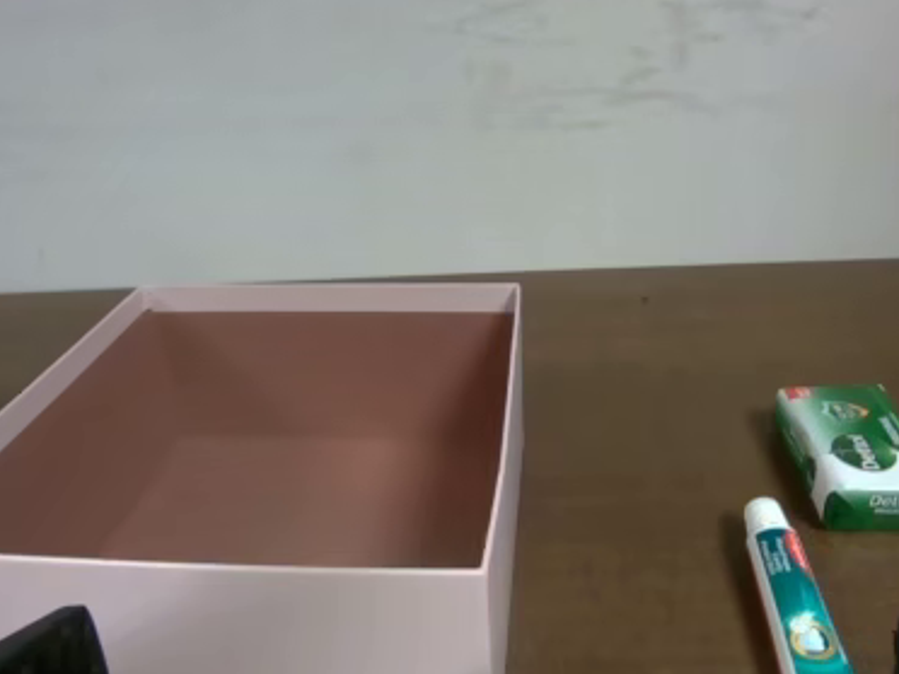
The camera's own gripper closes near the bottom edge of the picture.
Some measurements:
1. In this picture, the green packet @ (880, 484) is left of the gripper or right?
The answer is right.
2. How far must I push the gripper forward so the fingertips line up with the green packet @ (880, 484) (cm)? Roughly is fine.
22 cm ahead.
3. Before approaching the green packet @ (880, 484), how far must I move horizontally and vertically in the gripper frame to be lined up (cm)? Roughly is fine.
It's 17 cm to the right and 12 cm down in the gripper's frame.
